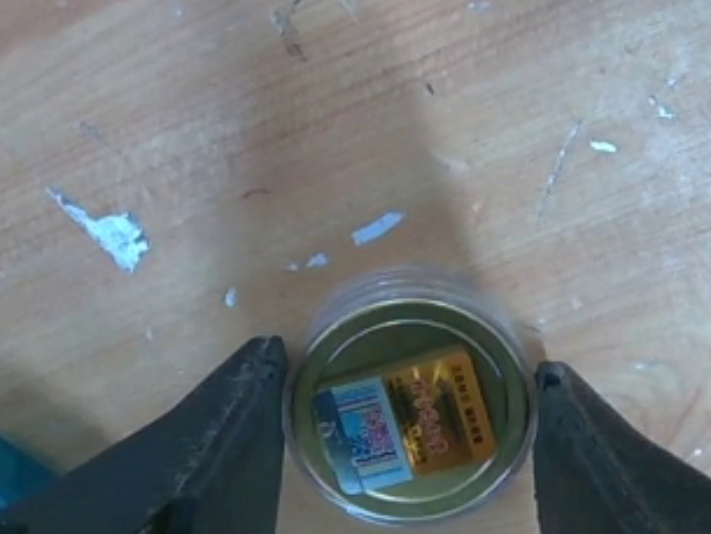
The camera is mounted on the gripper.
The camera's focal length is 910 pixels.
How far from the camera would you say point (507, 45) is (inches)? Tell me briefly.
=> The depth of point (507, 45) is 5.4 in.
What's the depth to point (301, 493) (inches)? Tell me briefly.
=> From the lens, point (301, 493) is about 6.3 in away.
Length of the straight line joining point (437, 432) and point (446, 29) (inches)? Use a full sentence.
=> The segment joining point (437, 432) and point (446, 29) has a length of 2.4 in.
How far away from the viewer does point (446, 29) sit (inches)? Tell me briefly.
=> The distance from the camera to point (446, 29) is 5.4 in.
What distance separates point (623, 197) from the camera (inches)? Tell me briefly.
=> By my estimate, point (623, 197) is 5.6 in from the camera.
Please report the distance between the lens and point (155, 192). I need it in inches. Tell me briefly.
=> From the lens, point (155, 192) is about 5.8 in away.
